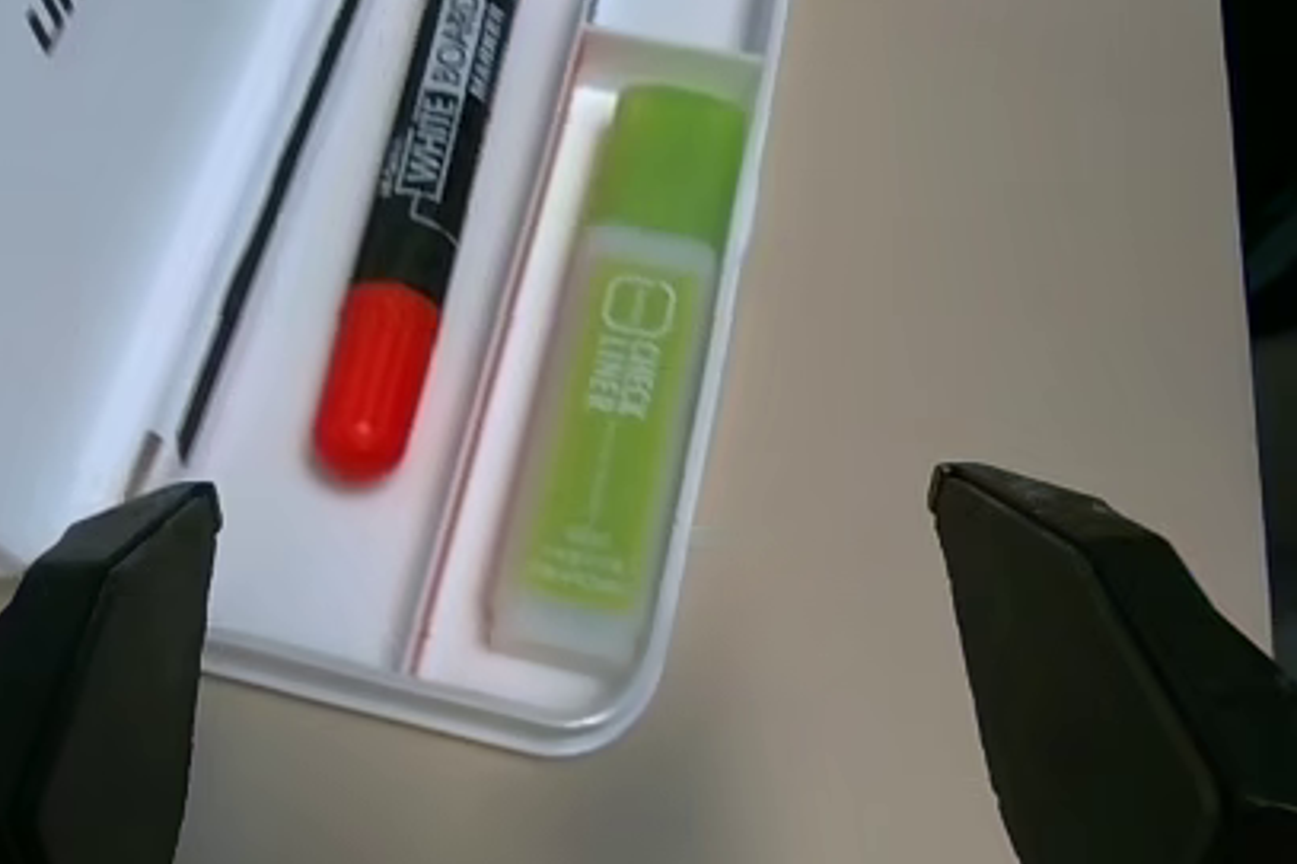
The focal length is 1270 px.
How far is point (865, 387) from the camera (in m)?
0.228
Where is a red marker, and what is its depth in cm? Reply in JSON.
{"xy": [387, 339], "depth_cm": 21.3}
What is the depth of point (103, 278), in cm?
20.2
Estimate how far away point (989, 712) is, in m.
0.110
